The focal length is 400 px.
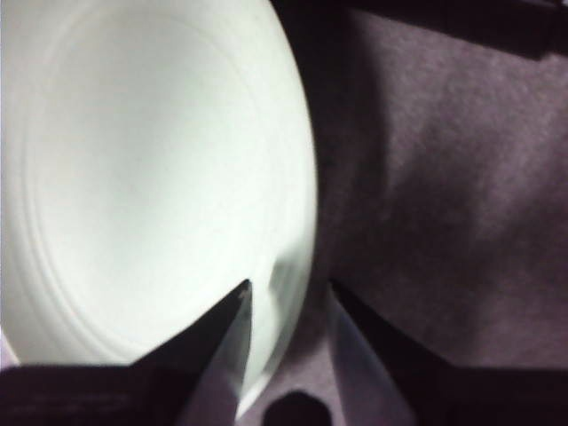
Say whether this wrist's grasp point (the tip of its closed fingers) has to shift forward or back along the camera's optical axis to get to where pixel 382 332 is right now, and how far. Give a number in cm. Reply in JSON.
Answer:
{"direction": "back", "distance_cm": 4.0}

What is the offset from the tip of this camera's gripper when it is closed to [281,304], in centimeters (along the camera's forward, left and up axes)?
(-1.3, 0.3, -0.2)

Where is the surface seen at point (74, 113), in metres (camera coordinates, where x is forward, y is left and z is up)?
(0.188, 0.101, 0.046)

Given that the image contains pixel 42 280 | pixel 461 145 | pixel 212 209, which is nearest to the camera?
pixel 461 145

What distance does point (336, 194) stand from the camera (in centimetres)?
13.0

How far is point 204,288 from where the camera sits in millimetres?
153

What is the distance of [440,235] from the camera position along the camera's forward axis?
0.115 meters

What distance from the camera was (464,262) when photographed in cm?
11.3

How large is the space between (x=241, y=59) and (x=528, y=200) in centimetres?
9.4

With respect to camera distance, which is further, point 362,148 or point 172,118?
point 172,118

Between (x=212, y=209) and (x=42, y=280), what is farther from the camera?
(x=42, y=280)

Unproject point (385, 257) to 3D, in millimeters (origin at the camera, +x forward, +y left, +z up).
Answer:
(124, -29, -14)

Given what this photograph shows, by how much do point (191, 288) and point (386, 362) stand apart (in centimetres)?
9.6

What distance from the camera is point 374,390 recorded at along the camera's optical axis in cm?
8.4

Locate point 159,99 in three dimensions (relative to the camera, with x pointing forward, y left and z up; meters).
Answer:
(0.159, 0.052, 0.044)

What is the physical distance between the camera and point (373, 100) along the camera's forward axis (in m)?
0.122

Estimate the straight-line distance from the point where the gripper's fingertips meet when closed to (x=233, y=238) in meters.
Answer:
0.028

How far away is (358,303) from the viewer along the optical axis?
0.111 metres

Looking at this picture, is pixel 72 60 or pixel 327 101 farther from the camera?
pixel 72 60

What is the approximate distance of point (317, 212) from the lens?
0.134m

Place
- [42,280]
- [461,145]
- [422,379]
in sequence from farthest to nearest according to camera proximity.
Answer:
1. [42,280]
2. [461,145]
3. [422,379]

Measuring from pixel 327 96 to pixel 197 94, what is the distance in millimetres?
51

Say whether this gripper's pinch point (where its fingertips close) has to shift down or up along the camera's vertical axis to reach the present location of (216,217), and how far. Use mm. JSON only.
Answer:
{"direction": "up", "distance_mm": 24}

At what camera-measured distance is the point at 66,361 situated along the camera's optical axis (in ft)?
0.625

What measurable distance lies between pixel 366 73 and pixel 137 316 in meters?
0.138

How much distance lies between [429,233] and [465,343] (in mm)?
33

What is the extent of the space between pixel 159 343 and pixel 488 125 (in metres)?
0.146
